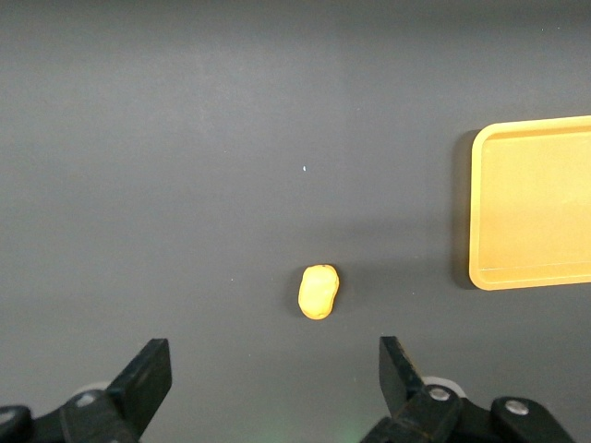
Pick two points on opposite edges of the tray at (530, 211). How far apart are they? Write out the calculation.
Actual size ≈ 26.3 cm
Opposite edges: (530, 121), (530, 286)
Size in the image = 286 - 121 = 165 px
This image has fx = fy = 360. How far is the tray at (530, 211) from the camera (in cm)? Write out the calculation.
Depth = focal length × actual size / size in the image = 360 × 26.3 / 165 = 57.4 cm
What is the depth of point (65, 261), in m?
0.598
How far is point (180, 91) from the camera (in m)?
0.538
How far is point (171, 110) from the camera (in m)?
0.544
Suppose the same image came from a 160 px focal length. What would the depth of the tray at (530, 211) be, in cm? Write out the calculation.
Depth = focal length × actual size / size in the image = 160 × 26.3 / 165 = 25.5 cm
